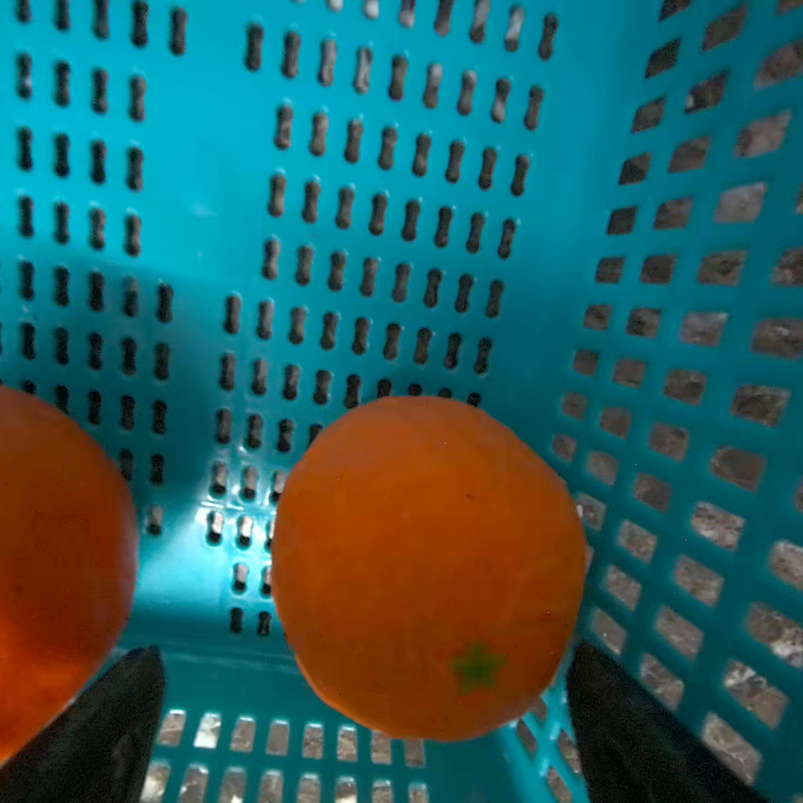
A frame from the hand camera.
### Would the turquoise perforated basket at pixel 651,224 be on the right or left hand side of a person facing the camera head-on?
left

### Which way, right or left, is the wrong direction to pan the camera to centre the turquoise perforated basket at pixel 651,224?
left

